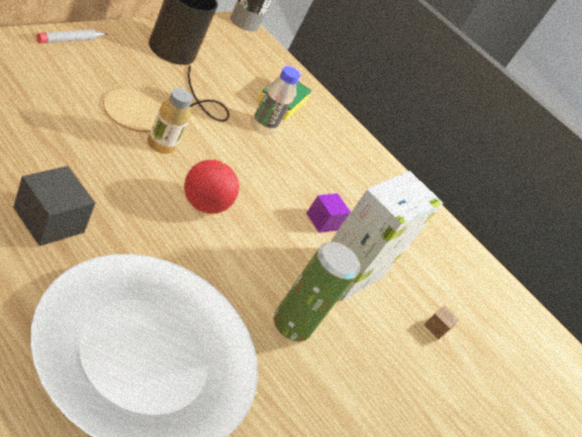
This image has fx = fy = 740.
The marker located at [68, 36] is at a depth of 44.2 inches.
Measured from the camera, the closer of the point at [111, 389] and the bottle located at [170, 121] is the point at [111, 389].
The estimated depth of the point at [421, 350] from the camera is 39.4 inches.
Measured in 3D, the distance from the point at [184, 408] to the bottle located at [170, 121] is 16.2 inches.
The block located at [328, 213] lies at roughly 41.6 inches from the camera.
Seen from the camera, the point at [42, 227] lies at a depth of 32.4 inches.
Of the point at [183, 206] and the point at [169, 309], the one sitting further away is the point at [183, 206].
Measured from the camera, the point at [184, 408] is 30.6 inches away.
